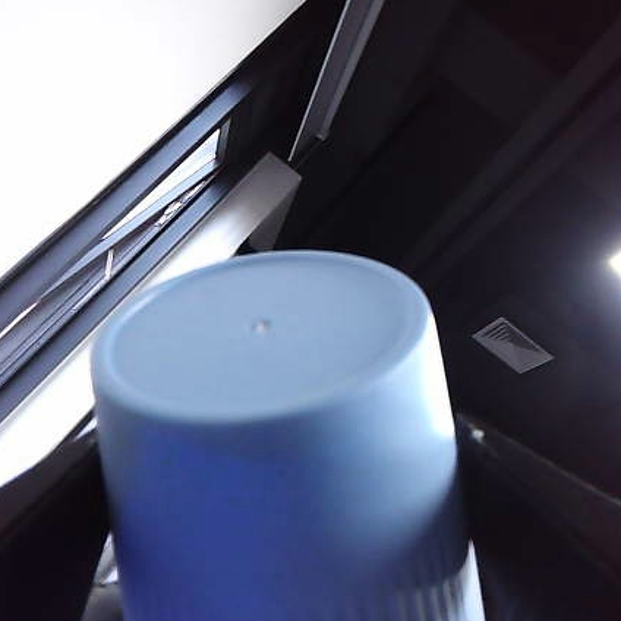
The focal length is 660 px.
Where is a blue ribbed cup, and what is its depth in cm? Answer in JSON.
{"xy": [277, 428], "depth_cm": 8.9}
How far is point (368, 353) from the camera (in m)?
0.098
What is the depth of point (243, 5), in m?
1.753
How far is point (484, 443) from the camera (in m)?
0.116
